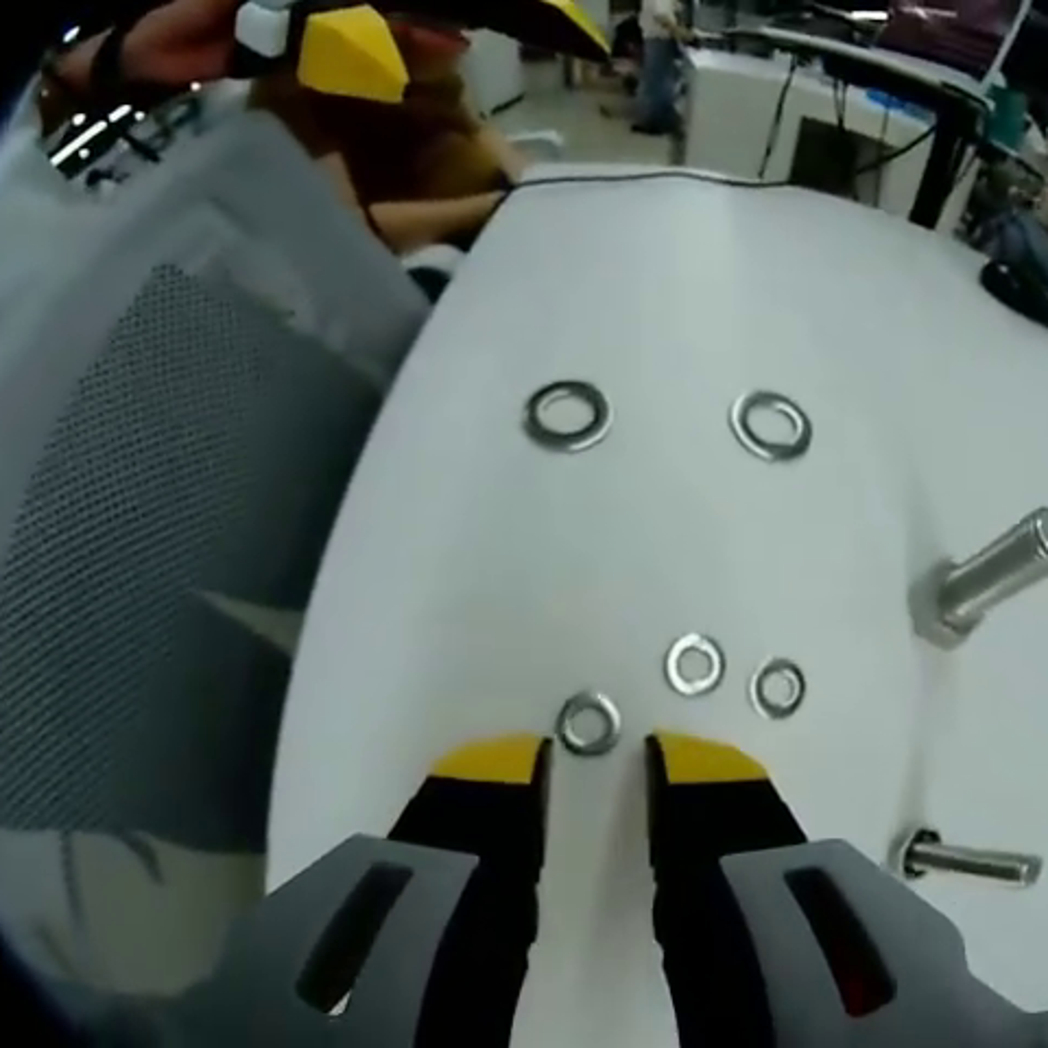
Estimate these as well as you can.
Let's figure out how wide the small washer at (581, 437) is. [cm] Leave out the unit.
3.4
In this picture, how far from the camera is the small washer at (581, 437) (cm)? Leave out the unit.
17.6
